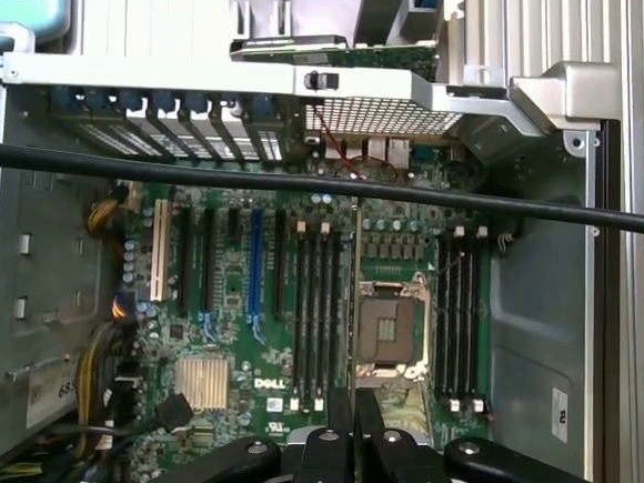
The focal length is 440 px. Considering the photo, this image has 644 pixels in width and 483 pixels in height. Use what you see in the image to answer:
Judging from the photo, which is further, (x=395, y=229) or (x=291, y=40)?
(x=395, y=229)

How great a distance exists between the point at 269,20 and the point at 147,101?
186 mm

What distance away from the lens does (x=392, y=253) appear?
382mm

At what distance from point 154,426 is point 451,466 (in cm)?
27.5

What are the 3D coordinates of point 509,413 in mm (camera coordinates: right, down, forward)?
(148, 136, 345)

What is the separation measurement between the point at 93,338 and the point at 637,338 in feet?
1.542

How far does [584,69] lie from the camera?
0.245 metres

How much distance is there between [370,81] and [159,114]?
0.137m

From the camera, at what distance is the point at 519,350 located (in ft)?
1.103

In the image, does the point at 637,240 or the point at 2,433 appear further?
the point at 637,240

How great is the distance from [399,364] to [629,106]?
33.3cm

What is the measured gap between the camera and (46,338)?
28.1 centimetres

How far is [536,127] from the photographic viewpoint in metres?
0.257

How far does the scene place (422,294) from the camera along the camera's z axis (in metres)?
0.385

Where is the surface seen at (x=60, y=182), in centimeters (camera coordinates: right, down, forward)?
(-17.7, -4.0, 29.1)

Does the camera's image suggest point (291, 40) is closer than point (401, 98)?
No

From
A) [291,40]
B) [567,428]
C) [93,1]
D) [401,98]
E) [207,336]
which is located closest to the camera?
[401,98]

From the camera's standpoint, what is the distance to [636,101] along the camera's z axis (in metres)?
0.420

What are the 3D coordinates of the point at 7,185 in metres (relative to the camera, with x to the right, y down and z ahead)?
(-0.174, -0.031, 0.238)

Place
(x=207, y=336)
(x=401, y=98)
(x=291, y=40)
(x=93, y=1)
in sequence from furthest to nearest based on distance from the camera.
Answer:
(x=93, y=1) > (x=207, y=336) > (x=291, y=40) > (x=401, y=98)

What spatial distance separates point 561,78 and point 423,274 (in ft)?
0.626

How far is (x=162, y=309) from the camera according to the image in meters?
0.377

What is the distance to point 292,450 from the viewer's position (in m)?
0.100
